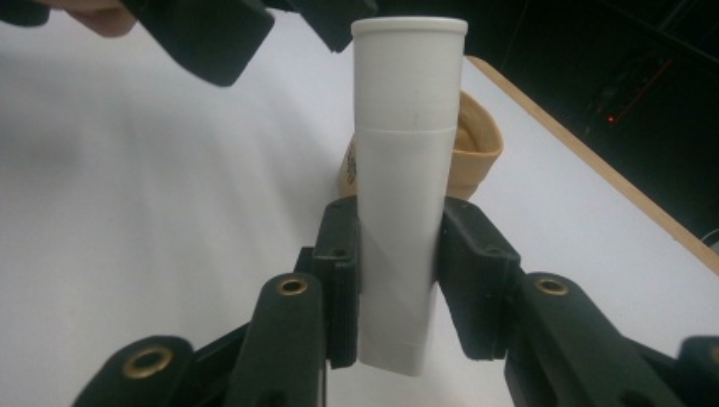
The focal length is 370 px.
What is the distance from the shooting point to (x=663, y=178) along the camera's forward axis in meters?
1.594

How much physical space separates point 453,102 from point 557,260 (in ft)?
0.752

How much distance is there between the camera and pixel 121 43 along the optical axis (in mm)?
278

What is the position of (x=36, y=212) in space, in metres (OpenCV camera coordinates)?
(-0.146, 0.004, 0.165)

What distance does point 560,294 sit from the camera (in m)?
0.066

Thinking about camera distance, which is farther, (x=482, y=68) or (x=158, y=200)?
(x=482, y=68)

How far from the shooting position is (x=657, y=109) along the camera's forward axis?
168.0 cm

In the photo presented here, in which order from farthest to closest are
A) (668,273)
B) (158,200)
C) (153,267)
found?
(668,273)
(158,200)
(153,267)

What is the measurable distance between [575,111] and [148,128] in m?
1.559

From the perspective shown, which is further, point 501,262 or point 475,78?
point 475,78

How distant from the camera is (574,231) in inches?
11.70

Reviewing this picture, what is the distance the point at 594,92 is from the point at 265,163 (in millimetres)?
1510

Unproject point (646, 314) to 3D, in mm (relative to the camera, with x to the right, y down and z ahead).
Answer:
(197, 77, 251)

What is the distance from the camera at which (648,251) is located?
311mm

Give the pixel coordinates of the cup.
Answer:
(477, 150)

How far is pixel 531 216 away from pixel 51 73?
348 millimetres

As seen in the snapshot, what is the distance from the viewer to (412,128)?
76 millimetres

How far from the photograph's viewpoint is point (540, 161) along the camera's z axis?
366 mm

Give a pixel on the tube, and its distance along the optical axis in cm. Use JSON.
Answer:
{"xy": [406, 195], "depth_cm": 8.2}
